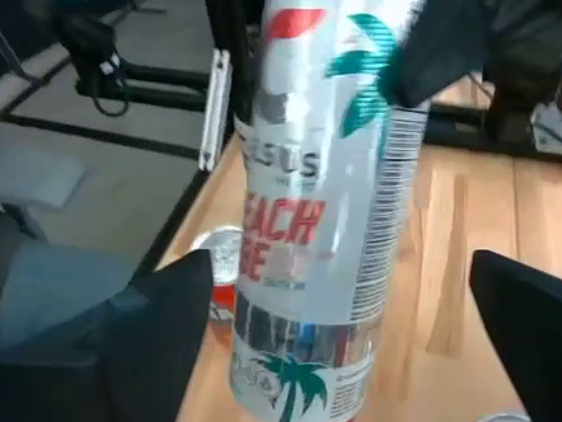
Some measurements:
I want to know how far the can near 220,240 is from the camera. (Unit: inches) About 12.3 inches.
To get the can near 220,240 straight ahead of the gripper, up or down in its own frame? Down.
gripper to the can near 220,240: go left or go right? Left.
